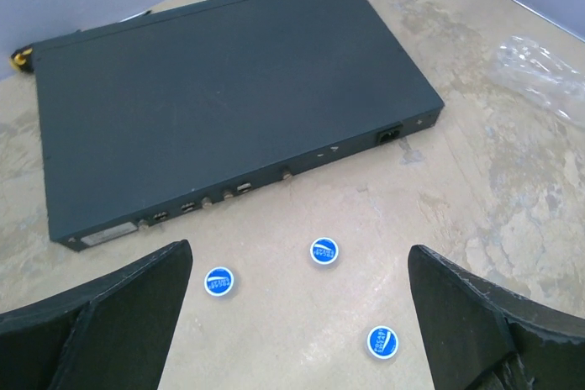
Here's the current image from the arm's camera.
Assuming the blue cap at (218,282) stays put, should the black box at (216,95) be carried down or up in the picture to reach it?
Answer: Down.
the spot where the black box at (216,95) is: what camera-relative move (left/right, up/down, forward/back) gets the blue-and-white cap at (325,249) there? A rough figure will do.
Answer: 13 cm to the left, 17 cm up, 5 cm forward.
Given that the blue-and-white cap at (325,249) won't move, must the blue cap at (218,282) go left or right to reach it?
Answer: Right.
